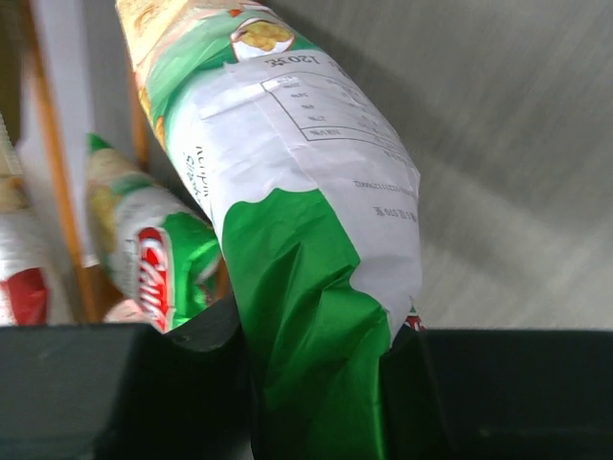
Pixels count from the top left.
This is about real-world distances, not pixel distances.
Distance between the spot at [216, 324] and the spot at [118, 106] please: 49.8 centimetres.
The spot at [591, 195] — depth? 19.9 centimetres.
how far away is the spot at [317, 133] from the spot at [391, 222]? 2.7 centimetres.
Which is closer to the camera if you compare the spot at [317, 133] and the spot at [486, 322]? The spot at [317, 133].
